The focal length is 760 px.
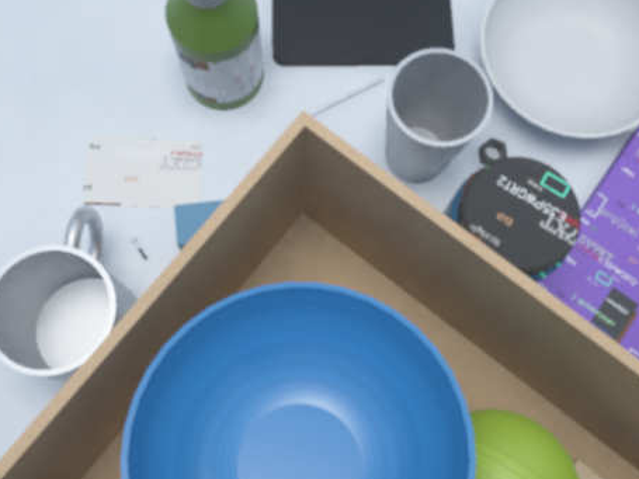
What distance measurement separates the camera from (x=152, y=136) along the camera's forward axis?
579mm

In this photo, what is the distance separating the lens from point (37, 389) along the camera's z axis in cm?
53.0

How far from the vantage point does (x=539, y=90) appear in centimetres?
59.4

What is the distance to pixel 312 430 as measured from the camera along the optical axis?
1.339 ft

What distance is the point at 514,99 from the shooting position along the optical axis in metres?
0.580

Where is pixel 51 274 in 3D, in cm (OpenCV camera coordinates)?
(-18.0, 2.3, 51.0)

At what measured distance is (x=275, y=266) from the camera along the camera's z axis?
1.817ft

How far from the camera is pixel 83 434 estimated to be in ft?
1.429

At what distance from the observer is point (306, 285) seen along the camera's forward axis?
38.7cm

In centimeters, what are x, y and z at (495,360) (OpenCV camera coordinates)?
(12.5, 8.6, 54.1)

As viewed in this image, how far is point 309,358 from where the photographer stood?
41.6cm

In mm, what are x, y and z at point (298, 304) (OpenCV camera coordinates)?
(-11, 34, 399)
